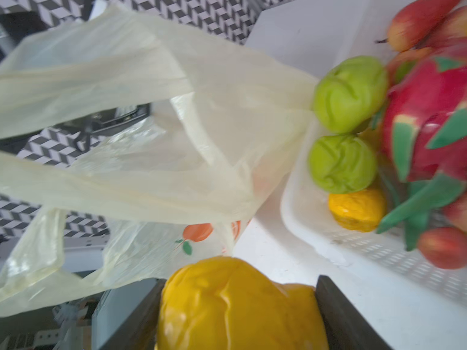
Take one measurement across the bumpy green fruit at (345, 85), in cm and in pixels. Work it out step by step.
Real size ≈ 6.1 cm
Edges: (332, 69), (370, 116)
Size in the image = √((370 − 332)² + (116 − 69)²) = 60 px
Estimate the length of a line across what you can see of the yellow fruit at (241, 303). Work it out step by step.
Real size ≈ 6.0 cm
Edges: (161, 303), (316, 303)
Size in the image = 316 − 161 = 155 px
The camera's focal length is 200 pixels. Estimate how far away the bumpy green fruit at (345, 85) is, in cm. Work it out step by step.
Depth = focal length × real size ÷ size in the image = 200 × 6.1 ÷ 60 = 20.3 cm
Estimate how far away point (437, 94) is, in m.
0.16
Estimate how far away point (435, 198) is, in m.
0.19
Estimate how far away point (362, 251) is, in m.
0.20
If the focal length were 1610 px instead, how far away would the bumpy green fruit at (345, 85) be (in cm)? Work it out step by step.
Depth = focal length × real size ÷ size in the image = 1610 × 6.1 ÷ 60 = 163.7 cm
